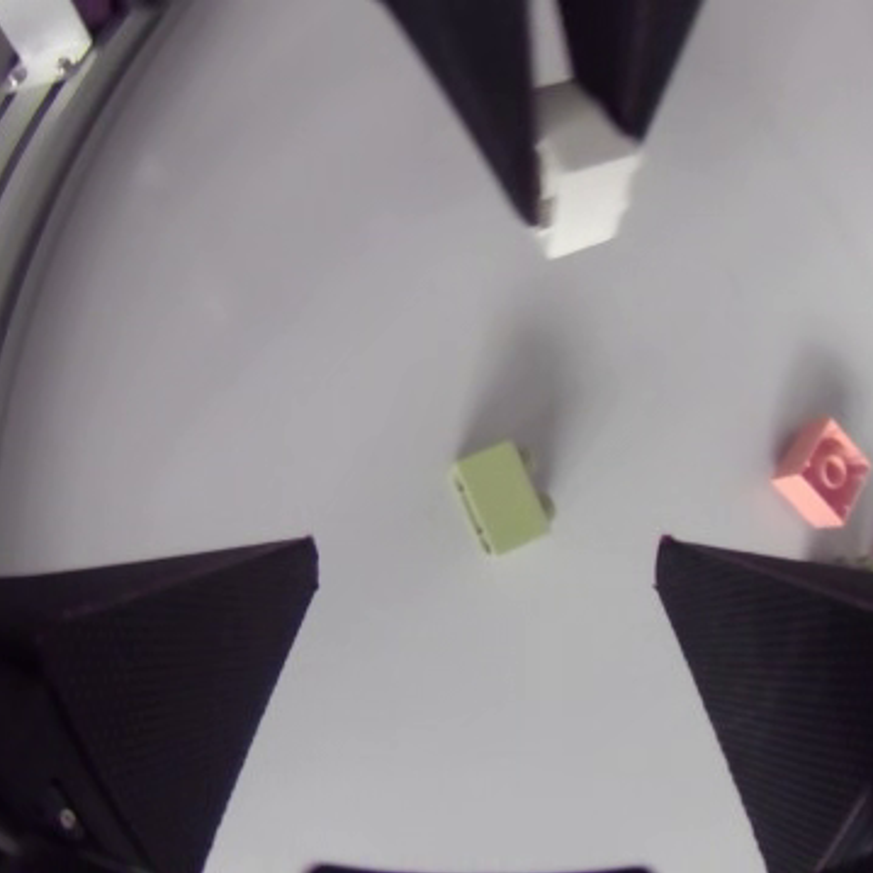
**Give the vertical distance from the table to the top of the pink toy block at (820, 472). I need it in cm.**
approx. 2.2 cm

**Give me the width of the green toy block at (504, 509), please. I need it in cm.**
approx. 2.1 cm

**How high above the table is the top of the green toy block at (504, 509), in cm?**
approx. 3.2 cm

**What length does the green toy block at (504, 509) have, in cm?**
approx. 3.1 cm

